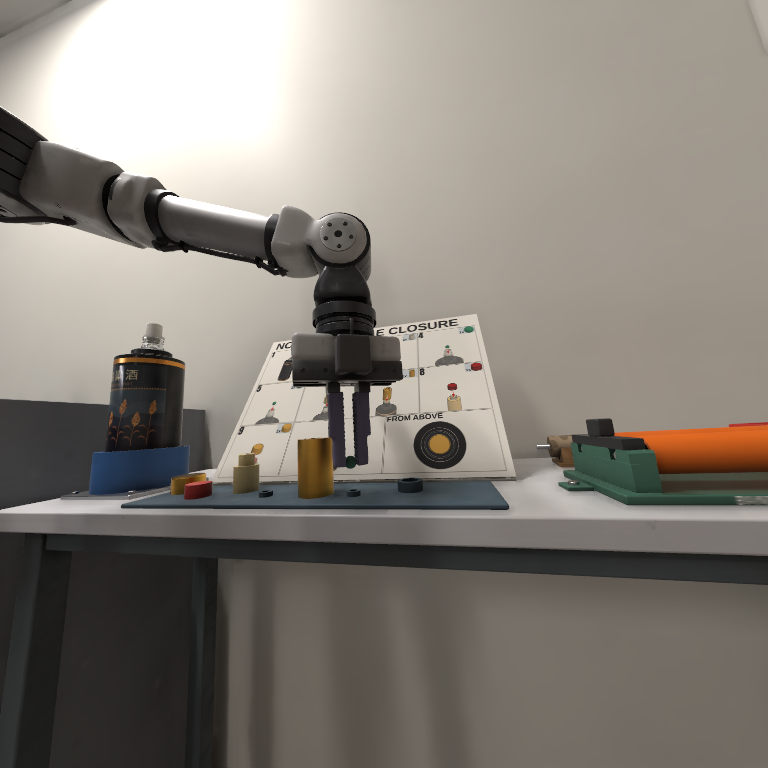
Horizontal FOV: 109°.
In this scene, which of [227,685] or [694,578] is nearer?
[694,578]

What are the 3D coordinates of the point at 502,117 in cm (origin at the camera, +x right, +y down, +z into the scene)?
(26.6, -59.7, 60.8)

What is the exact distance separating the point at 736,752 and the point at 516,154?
3.512ft

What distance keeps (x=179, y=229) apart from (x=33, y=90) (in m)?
1.692

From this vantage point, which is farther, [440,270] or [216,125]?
[216,125]

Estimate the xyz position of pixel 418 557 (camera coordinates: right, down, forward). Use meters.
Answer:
(0.030, 0.151, 0.236)

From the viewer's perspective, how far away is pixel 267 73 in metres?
0.790

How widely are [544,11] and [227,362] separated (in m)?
1.105

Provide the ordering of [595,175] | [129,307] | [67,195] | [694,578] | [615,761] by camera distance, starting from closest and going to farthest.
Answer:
[694,578] < [67,195] < [615,761] < [595,175] < [129,307]

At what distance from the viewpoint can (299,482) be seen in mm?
278

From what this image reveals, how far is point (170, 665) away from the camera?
1.763ft

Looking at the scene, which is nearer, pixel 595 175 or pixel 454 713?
pixel 454 713

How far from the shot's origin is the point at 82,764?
0.405 meters

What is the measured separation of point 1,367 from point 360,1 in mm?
1542

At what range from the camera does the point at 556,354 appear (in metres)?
0.516

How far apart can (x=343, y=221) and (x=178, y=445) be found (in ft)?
1.369

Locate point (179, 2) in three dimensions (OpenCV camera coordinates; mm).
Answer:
(-702, -1310, 931)

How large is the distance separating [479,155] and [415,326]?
17.37 inches

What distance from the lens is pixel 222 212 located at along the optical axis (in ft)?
0.954

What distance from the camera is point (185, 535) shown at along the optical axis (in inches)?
10.17

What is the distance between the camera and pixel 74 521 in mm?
290

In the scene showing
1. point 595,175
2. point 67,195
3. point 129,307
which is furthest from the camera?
point 129,307

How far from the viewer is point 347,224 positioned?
280 millimetres
